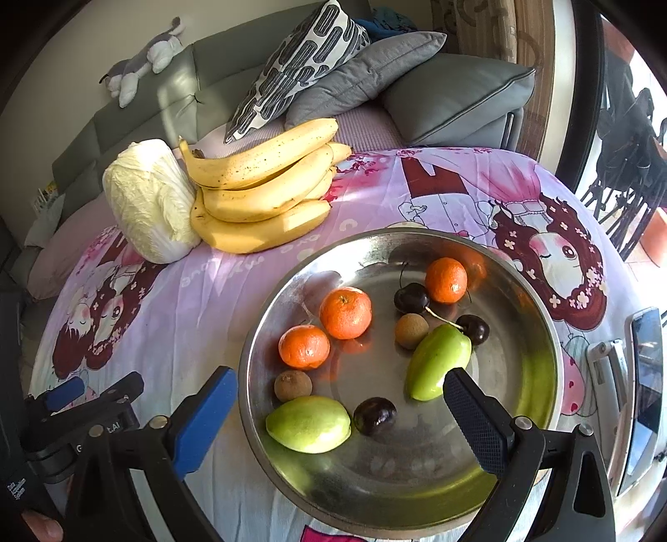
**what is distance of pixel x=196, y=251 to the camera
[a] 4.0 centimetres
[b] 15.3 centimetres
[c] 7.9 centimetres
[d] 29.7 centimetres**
[d]

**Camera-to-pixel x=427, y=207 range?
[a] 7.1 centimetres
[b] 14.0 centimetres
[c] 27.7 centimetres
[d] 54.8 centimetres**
[c]

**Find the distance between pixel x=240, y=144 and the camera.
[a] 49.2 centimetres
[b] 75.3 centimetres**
[a]

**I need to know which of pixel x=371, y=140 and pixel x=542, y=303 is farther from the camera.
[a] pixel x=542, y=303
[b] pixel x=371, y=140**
[b]

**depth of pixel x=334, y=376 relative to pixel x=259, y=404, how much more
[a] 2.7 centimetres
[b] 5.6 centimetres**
[a]

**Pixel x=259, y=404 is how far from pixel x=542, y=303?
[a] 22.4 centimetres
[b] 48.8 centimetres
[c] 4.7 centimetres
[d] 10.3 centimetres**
[a]

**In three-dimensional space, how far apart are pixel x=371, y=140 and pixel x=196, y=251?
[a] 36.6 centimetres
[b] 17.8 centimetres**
[a]

